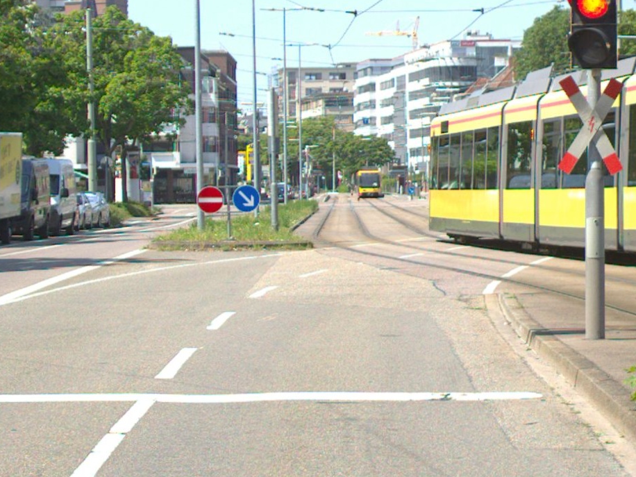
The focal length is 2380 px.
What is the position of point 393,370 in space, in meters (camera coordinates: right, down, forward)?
(0.59, 1.03, 18.71)

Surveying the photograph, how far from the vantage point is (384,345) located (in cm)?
2142

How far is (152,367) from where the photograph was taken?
19.2 m

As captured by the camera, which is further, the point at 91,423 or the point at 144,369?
the point at 144,369

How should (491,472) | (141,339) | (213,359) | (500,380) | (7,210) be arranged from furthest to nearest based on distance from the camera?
1. (7,210)
2. (141,339)
3. (213,359)
4. (500,380)
5. (491,472)

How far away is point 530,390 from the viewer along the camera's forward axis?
56.5 feet

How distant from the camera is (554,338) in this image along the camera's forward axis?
68.5ft

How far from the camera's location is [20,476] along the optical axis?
12.2m

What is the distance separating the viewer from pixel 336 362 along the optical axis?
19481mm

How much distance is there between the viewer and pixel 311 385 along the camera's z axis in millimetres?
17471

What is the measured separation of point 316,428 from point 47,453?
2062 mm

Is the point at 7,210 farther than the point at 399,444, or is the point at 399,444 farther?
the point at 7,210

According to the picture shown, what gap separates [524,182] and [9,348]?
1027 inches

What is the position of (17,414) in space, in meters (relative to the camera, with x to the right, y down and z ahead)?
(-1.97, 1.14, 15.63)

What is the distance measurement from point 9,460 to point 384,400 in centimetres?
406

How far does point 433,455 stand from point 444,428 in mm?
1414

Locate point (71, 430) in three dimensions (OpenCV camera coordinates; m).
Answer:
(-1.51, 1.16, 14.57)

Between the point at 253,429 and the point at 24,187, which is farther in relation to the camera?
the point at 24,187

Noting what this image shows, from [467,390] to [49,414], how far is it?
3.30 meters

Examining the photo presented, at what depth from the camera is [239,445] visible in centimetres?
1389

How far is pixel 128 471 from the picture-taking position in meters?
12.7

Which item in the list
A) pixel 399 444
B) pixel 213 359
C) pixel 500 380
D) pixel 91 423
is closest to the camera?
pixel 399 444

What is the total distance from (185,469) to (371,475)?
1.01 metres
